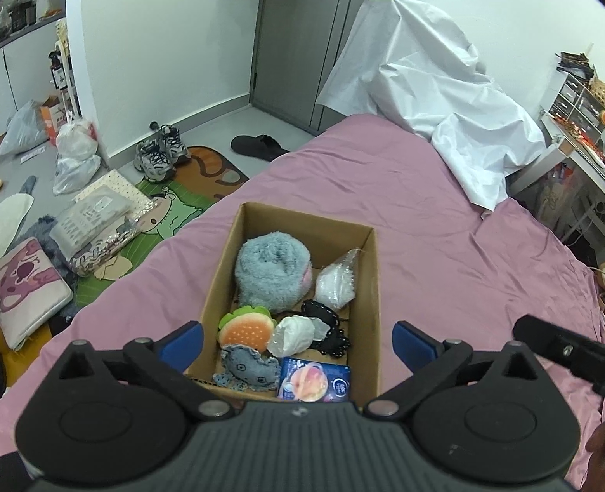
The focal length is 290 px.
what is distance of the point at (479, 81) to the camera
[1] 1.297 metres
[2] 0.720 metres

2

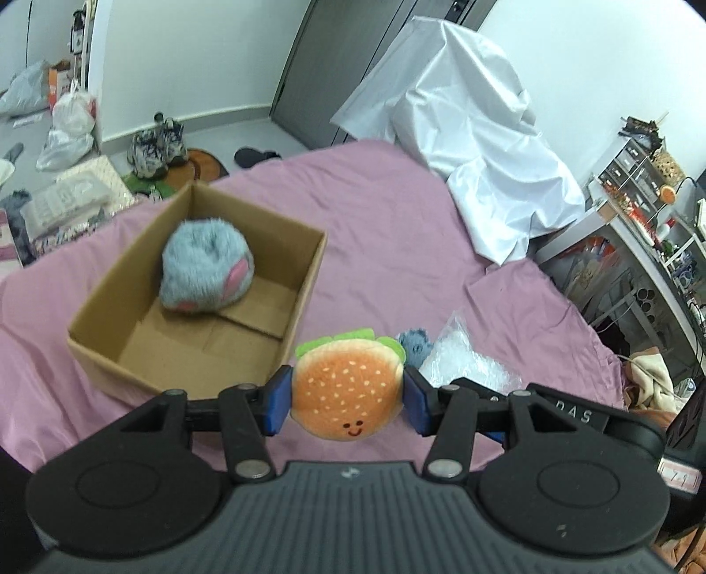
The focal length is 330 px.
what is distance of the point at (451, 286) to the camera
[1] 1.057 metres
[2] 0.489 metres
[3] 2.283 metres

2

